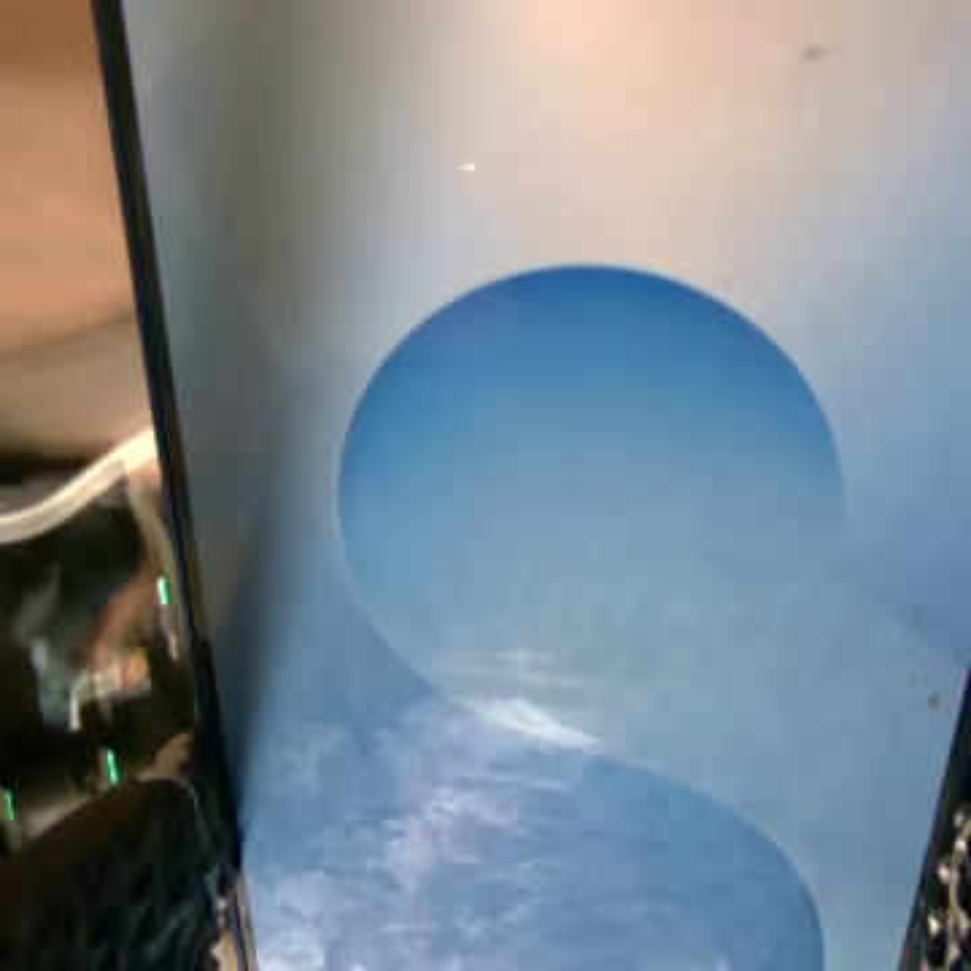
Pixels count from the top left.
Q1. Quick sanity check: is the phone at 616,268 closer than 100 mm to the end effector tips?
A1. yep

